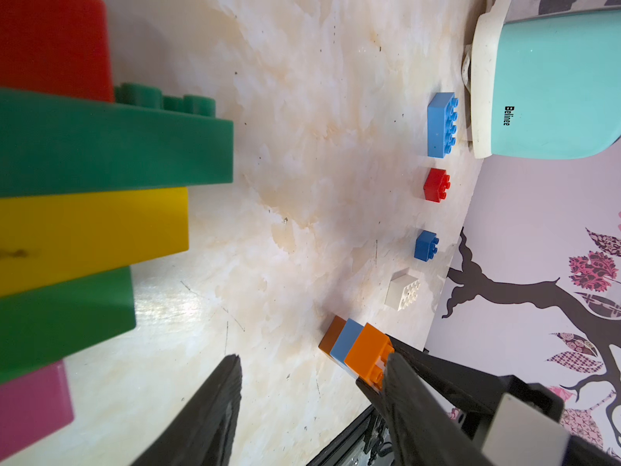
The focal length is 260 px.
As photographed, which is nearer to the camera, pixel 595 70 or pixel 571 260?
pixel 595 70

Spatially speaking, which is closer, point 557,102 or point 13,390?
point 13,390

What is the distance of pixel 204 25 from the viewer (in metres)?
0.093

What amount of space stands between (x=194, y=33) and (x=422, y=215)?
348 mm

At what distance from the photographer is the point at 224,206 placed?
120 millimetres

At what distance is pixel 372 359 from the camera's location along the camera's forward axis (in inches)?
7.40

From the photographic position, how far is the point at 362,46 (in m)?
0.167

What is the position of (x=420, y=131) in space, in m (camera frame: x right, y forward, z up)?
(0.122, 0.285, 0.106)

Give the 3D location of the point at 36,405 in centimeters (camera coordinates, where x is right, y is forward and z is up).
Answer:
(-6.4, 6.2, -3.8)

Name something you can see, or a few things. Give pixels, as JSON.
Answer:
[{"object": "bare green studs", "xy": [143, 96]}]

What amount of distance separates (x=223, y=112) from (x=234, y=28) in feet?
0.100

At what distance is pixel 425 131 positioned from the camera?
299 millimetres

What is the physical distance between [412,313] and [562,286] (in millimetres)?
419

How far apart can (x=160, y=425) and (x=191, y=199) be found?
10.3 centimetres

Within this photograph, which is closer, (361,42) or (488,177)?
(361,42)

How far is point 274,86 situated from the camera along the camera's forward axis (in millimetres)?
123

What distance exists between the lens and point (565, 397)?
23.33 inches

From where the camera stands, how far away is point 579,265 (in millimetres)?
602
